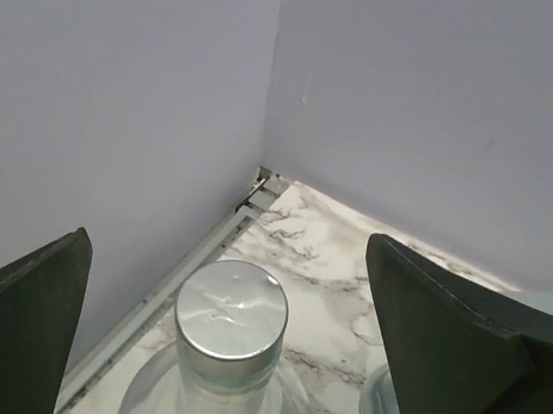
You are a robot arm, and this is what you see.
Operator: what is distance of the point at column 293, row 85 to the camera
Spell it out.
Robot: Forty-seven centimetres
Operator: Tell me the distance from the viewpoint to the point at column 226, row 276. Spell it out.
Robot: Fourteen centimetres
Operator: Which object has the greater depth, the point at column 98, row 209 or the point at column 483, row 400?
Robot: The point at column 98, row 209
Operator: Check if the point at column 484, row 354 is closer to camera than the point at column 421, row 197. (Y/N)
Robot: Y
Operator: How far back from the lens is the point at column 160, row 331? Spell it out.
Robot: Thirty-eight centimetres
